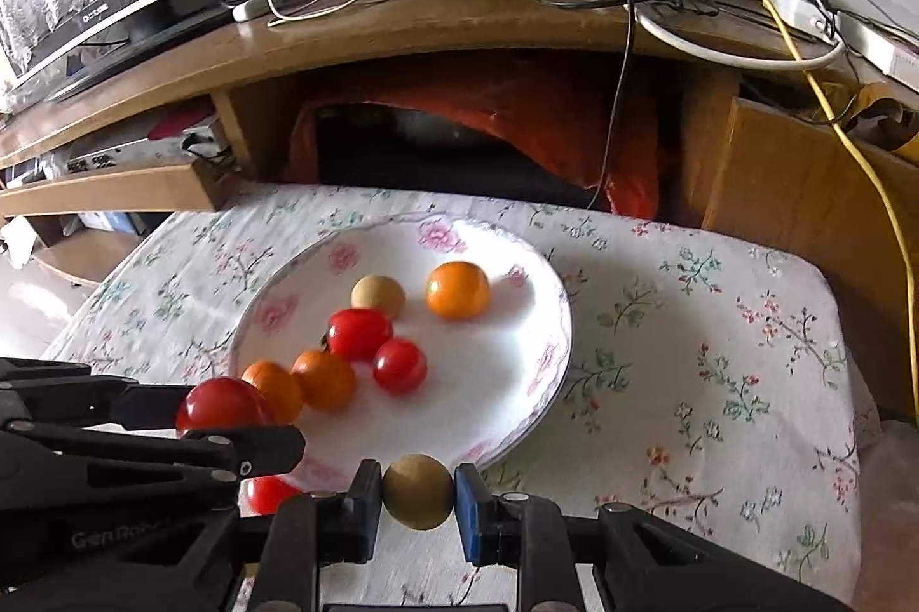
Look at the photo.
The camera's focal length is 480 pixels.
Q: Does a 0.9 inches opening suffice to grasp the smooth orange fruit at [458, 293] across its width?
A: no
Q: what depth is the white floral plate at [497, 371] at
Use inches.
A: The depth is 9.4 inches.
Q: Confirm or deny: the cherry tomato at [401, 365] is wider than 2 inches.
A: no
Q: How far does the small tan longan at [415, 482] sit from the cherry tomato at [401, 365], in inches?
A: Roughly 3.9 inches.
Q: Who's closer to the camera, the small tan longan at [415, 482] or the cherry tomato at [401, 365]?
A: The small tan longan is nearer.
